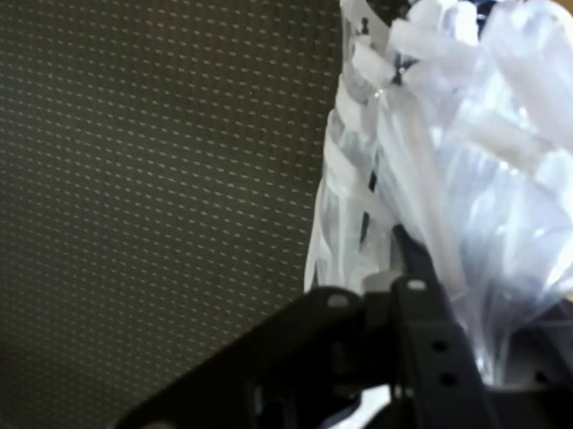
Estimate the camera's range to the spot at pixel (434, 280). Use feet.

0.4

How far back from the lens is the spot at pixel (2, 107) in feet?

4.4

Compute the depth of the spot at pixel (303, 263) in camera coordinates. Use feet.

3.7

